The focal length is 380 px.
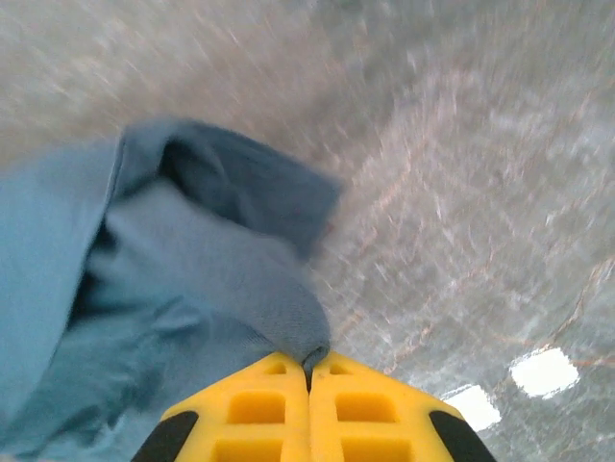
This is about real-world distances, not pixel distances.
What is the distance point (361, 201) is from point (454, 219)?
5.9 centimetres

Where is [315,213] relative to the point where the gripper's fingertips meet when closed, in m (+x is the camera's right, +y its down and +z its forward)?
(0.002, -0.045, 0.157)

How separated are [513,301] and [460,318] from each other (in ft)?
0.11

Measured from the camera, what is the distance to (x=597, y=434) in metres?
0.21

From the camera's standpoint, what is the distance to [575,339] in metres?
0.22

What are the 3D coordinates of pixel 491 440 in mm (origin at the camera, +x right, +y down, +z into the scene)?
(110, 129, 227)

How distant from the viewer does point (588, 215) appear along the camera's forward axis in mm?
217

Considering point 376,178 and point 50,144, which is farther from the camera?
point 50,144

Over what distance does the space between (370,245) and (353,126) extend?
3.13 inches

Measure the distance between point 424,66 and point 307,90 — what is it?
78mm

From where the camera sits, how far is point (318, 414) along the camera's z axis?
0.207ft

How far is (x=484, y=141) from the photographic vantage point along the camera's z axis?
0.23 m

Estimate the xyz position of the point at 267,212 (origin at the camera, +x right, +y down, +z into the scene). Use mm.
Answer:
(-28, -10, 244)

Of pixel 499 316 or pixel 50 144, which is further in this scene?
pixel 50 144

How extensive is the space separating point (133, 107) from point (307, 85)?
5.42 inches

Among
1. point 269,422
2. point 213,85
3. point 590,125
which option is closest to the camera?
point 269,422

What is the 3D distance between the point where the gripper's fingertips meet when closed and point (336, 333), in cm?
16.0

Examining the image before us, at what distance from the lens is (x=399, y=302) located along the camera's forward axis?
240 mm

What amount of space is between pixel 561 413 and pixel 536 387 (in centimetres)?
1.9

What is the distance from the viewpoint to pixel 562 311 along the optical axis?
21.9 centimetres

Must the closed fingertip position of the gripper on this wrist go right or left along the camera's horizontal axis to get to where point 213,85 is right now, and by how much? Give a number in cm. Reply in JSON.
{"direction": "left", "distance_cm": 7.1}

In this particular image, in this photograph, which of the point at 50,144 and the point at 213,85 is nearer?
the point at 213,85

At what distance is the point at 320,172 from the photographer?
0.25m

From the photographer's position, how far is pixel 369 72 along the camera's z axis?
0.25 meters

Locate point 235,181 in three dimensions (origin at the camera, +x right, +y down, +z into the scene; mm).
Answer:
(-47, -29, 233)

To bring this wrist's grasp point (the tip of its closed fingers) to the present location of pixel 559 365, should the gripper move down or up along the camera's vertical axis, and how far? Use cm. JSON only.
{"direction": "down", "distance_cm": 4.6}

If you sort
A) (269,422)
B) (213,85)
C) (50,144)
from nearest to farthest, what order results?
(269,422) < (213,85) < (50,144)
